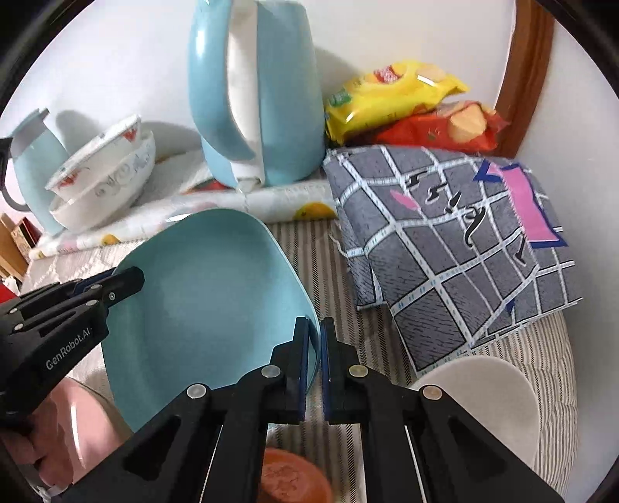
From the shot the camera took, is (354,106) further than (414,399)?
Yes

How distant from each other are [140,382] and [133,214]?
199 millimetres

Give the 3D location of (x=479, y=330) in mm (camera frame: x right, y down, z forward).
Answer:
(99, 40, 113)

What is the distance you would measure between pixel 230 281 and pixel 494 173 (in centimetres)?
24.6

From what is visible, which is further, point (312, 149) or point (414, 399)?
point (312, 149)

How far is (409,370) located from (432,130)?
0.753 feet

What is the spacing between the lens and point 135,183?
22.3 cm

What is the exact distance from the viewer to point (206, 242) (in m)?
0.153

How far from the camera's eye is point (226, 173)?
0.225 metres

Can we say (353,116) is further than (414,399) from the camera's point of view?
Yes

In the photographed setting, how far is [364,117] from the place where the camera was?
0.742 ft

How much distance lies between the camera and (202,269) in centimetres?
15.1

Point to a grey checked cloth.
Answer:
[457,248]

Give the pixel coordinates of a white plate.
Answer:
(488, 402)

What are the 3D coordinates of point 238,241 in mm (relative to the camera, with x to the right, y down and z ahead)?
(-50, -15, 151)

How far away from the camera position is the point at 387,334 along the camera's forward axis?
6.69 inches

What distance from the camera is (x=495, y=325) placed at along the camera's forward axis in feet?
0.524

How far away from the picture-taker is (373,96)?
0.215 meters

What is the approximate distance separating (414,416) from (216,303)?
0.129m
